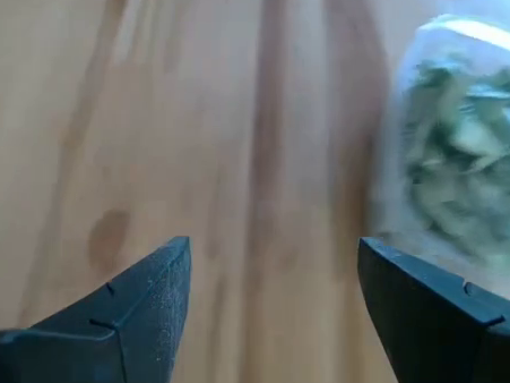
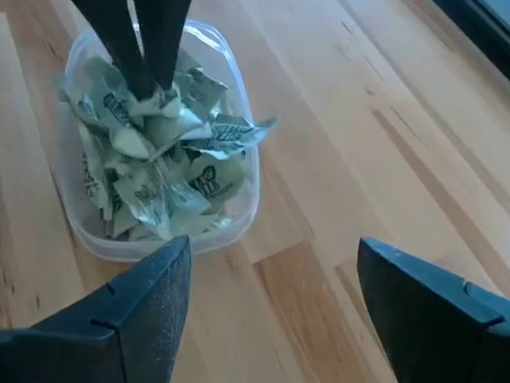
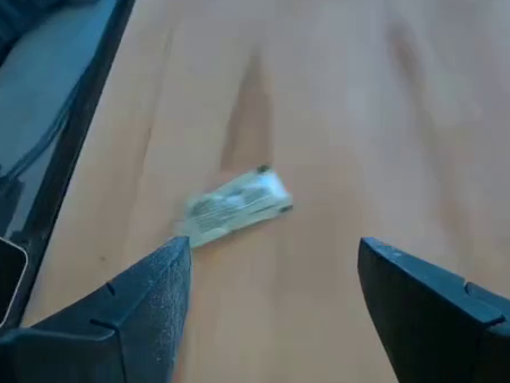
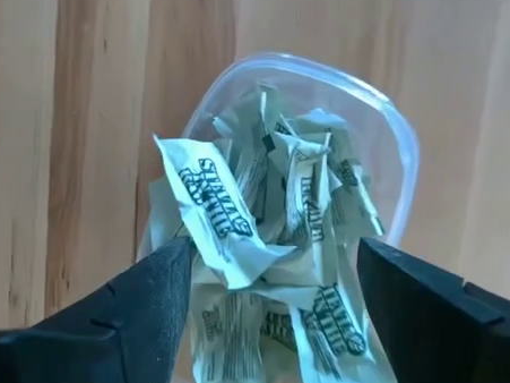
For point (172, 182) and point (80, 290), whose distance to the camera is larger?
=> Point (80, 290)
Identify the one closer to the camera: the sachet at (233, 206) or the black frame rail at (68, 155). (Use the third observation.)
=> The sachet
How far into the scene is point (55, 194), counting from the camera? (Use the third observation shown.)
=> ~24.5 centimeters
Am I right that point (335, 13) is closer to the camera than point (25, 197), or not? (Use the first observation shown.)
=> No
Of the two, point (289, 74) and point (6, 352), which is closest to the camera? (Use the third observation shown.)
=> Point (6, 352)
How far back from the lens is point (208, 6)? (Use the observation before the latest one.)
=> ~34.3 centimeters
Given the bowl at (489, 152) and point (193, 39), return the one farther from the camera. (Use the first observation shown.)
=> Point (193, 39)
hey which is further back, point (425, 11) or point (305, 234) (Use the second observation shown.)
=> Point (425, 11)
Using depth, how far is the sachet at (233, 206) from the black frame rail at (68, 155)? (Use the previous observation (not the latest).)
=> ~14.4 centimeters
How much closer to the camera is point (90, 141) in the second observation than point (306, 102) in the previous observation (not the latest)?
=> 6.8 centimeters
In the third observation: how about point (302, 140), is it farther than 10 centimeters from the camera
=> Yes
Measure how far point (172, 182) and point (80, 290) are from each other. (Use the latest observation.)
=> ~11.4 centimeters
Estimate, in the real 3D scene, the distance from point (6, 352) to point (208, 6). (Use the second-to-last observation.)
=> ~36.3 centimeters
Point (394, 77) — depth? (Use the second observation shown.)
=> ~29.8 centimeters
